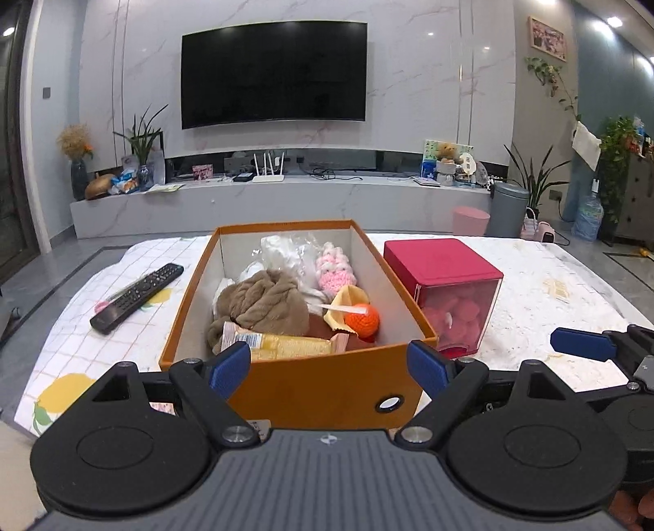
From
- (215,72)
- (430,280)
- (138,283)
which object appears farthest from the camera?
(215,72)

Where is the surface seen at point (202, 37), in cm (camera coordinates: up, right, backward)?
(148.2, -78.5, -136.8)

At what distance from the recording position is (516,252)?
0.65 metres

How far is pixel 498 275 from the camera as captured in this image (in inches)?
12.09

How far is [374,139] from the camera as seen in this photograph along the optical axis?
1.85 metres

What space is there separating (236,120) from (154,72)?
31.53 inches

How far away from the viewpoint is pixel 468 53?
60.02 inches

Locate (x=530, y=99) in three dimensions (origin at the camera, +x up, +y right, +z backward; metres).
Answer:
(1.324, 1.538, -1.647)

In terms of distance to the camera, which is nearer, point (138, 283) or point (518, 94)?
point (138, 283)

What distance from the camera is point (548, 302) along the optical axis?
453mm

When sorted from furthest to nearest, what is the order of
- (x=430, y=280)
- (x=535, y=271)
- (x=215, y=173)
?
(x=215, y=173)
(x=535, y=271)
(x=430, y=280)

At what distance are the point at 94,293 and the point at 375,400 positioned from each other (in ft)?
1.76

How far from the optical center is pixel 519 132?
5.849 feet

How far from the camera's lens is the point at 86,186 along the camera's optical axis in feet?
5.75

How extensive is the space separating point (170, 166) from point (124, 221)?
51.0 cm

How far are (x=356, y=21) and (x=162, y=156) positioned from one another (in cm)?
157.0

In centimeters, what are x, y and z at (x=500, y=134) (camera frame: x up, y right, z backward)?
(101.6, 125.4, -179.9)

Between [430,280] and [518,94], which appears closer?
[430,280]

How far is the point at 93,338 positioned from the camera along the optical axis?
0.35 meters

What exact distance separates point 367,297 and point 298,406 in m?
0.18

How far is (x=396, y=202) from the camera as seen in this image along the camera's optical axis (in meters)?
1.80

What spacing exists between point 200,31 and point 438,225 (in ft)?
6.61

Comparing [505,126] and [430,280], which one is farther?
[505,126]
